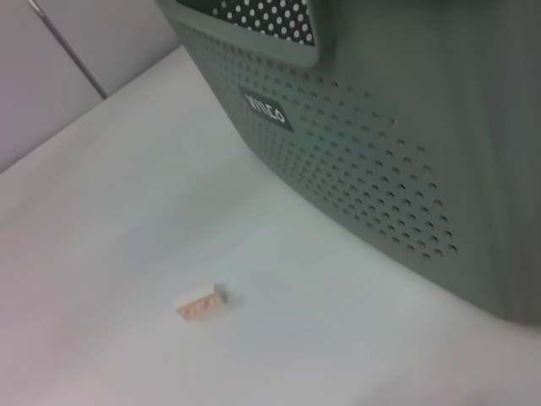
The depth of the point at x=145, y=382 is 339 millimetres.
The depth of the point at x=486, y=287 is 239 millimetres.
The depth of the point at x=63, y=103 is 677 millimetres.
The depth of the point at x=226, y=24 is 265 millimetres.
